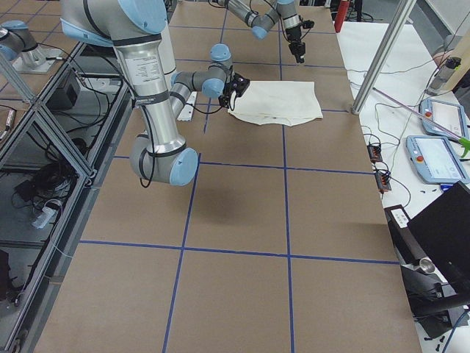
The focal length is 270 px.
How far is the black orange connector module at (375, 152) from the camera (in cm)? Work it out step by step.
Edges: (373, 143), (377, 161)
Real span ≈ 9.2 cm
Apparent span = √((377 - 373)² + (161 - 143)²) = 18 px
Distance = focal length × real span / apparent span = 270 × 9.2 / 18 = 138.0 cm
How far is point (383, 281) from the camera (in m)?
0.95
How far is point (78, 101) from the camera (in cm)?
255.6
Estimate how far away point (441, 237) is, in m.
0.88
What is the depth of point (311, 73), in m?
1.64
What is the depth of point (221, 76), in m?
1.00
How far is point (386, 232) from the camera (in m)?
1.06
